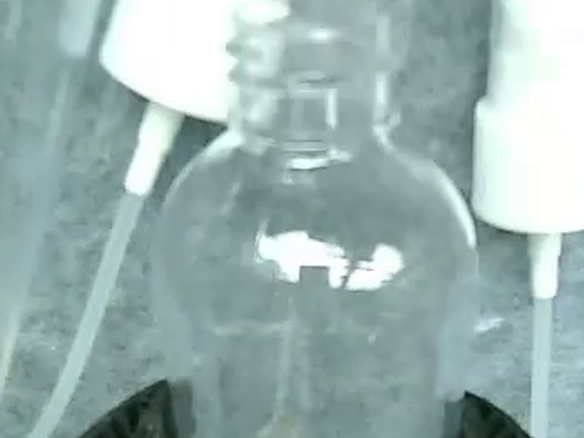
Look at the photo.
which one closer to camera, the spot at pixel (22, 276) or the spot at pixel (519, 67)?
Weighing the spot at pixel (22, 276) against the spot at pixel (519, 67) for camera distance, the nearer is the spot at pixel (519, 67).
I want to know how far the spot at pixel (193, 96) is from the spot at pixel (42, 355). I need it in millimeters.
A straight line from the spot at pixel (193, 96) to the spot at pixel (42, 355) would be 71 mm long.
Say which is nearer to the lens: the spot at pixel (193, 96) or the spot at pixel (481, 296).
Of the spot at pixel (193, 96) and the spot at pixel (481, 296), the camera is closer to the spot at pixel (193, 96).
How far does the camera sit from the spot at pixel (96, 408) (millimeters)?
Looking through the camera, the spot at pixel (96, 408) is about 153 mm away.
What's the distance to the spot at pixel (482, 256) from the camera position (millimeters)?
The photo places the spot at pixel (482, 256) at a depth of 140 mm.
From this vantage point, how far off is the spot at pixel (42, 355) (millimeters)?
The z-distance from the camera to the spot at pixel (42, 355) is 148 mm.
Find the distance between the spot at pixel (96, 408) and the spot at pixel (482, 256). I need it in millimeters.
Straight-line distance, the spot at pixel (96, 408) to the spot at pixel (482, 256): 83 mm.
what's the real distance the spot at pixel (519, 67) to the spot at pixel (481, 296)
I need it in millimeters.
Straight-line distance, the spot at pixel (519, 67) to the spot at pixel (481, 296): 50 mm.
